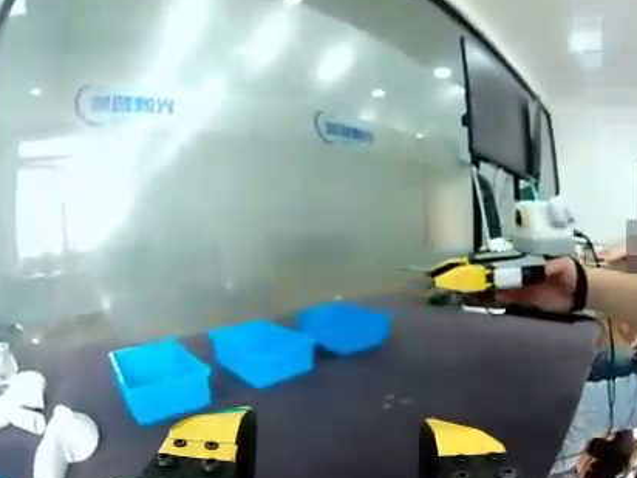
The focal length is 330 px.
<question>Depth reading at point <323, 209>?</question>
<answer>93.1 centimetres</answer>
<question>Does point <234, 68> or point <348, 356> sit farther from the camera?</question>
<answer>Point <234, 68></answer>
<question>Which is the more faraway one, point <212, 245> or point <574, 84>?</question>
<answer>Point <574, 84></answer>
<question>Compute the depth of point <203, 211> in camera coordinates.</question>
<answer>71.5 centimetres</answer>
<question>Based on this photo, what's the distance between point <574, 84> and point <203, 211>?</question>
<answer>307.6 centimetres</answer>
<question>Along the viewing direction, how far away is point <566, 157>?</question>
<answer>243.2 centimetres</answer>
